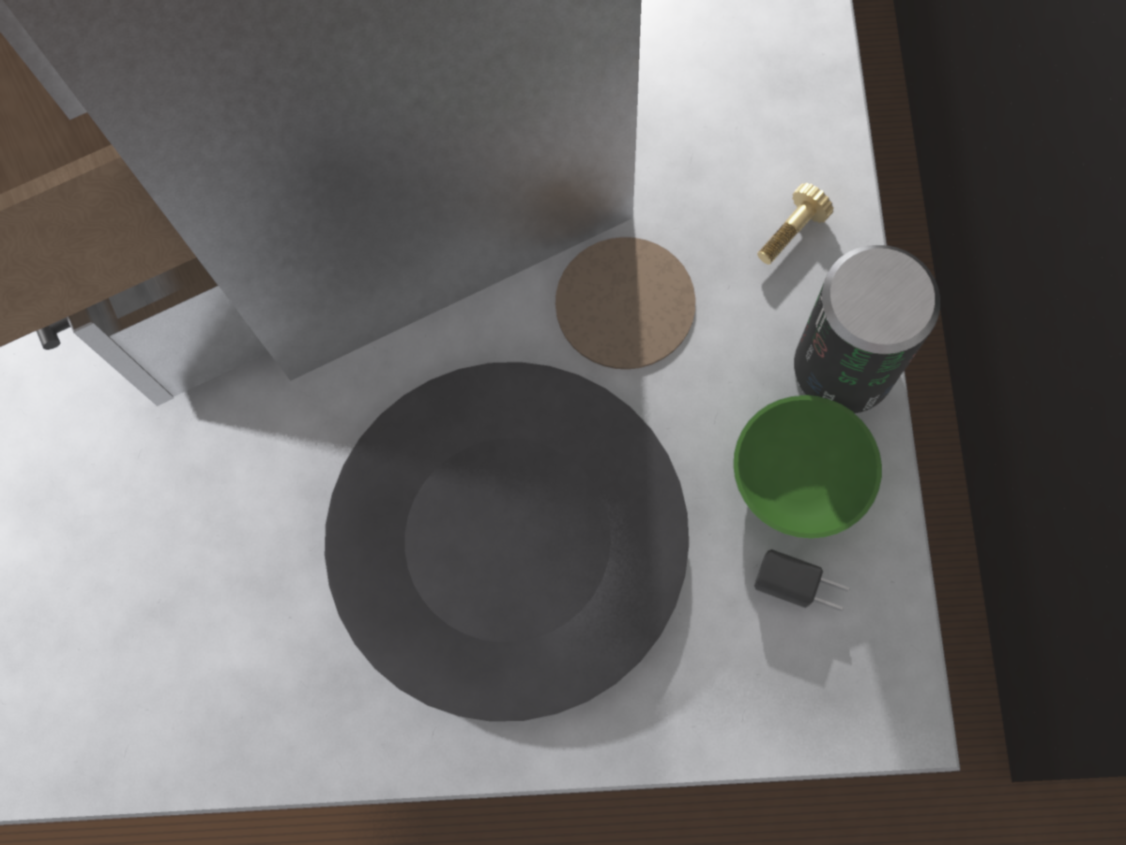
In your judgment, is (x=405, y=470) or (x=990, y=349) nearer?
(x=405, y=470)

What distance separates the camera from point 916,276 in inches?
27.80

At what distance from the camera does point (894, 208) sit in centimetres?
172.9

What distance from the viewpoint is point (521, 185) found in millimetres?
738

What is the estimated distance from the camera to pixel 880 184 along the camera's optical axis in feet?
5.711

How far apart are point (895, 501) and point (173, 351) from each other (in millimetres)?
457

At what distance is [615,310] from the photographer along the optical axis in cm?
83.3

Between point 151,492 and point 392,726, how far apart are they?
0.720ft

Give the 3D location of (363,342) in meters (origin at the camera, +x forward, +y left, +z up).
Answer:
(0.831, 0.132, 0.053)

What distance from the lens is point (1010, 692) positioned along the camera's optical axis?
4.896 ft

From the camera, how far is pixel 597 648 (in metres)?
0.762

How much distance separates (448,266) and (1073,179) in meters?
0.716

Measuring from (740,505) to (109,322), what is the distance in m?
0.395

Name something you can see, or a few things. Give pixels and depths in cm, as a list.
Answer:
- plate (507, 542): 79.1 cm
- coaster (625, 302): 83.5 cm

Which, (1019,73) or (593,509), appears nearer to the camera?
(593,509)

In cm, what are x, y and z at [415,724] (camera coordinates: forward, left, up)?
(76.4, 9.0, -18.3)

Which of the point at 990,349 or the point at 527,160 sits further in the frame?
the point at 990,349

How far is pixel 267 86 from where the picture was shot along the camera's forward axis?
547mm
